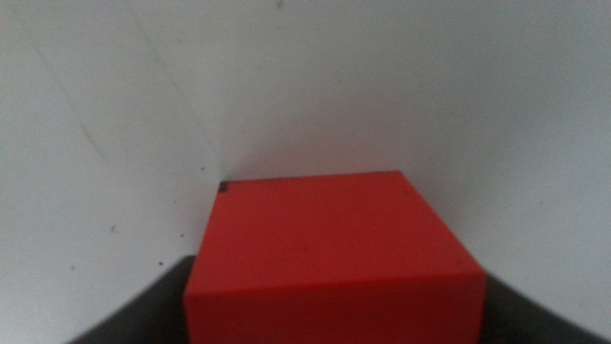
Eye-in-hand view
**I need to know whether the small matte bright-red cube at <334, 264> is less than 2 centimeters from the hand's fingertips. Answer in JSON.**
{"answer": false}

